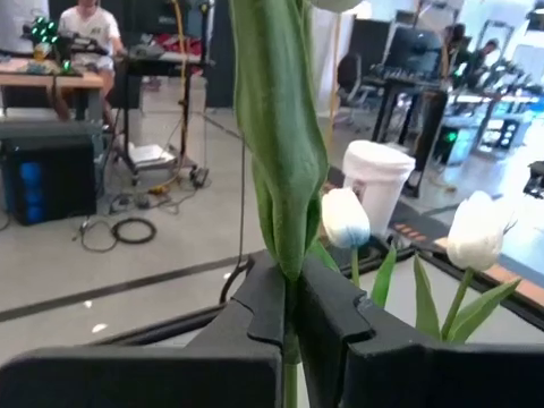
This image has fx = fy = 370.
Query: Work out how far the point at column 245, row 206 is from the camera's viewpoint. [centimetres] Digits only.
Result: 280.7
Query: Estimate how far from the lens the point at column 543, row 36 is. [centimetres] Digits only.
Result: 462.1
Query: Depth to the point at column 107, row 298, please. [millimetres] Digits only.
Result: 1672
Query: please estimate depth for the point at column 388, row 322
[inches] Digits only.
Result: 2.5
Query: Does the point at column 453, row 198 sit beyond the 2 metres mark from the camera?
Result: yes
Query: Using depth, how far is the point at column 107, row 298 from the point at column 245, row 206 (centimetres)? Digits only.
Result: 133.8
